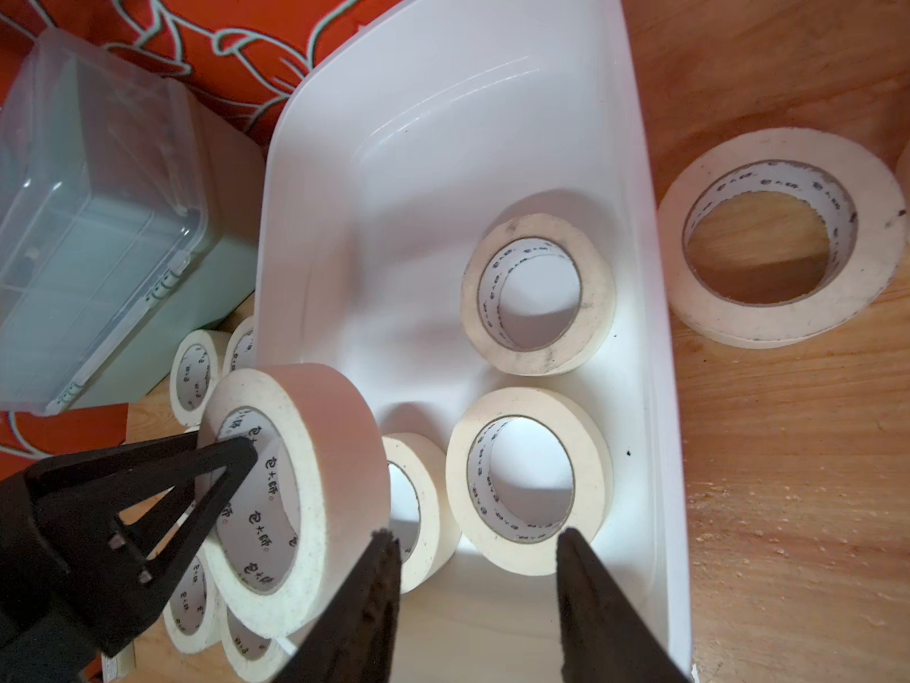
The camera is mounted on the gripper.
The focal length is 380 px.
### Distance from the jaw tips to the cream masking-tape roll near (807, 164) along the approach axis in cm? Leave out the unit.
16.8

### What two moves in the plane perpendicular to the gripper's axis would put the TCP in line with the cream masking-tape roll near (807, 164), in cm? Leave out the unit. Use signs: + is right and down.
(+18.2, -7.2)

